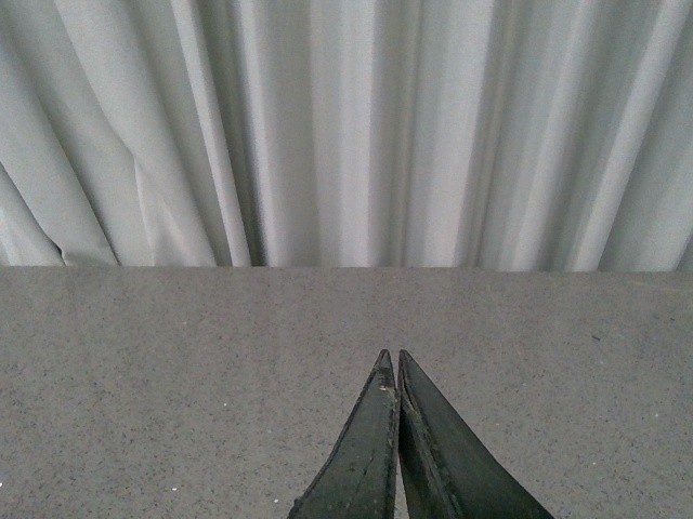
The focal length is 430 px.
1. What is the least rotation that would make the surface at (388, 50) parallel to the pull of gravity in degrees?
1
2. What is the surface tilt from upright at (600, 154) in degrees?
2
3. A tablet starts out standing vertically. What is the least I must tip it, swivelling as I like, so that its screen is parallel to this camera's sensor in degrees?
30
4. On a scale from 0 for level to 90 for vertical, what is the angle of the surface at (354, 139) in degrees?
89
